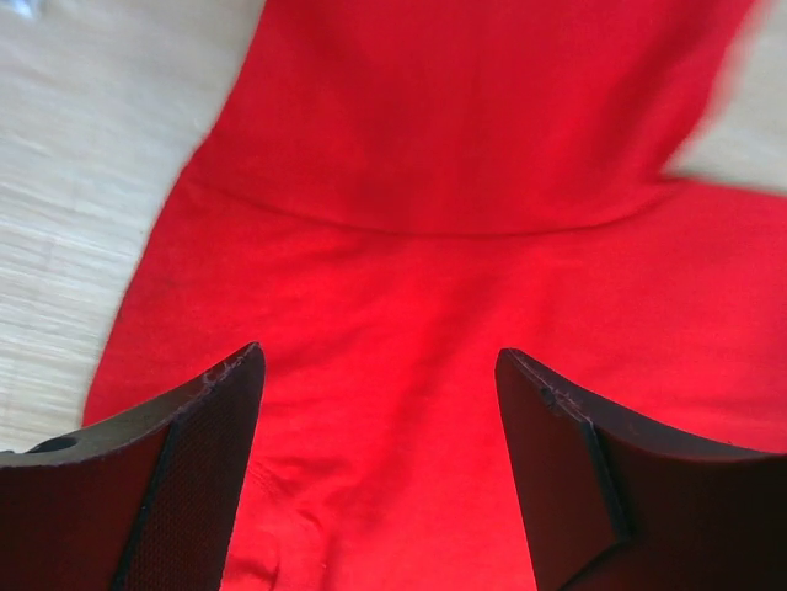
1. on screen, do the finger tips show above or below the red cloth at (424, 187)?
The finger tips appear below the red cloth at (424, 187) in the camera image.
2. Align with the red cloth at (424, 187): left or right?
The red cloth? right.
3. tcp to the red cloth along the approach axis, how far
About 7.7 cm.
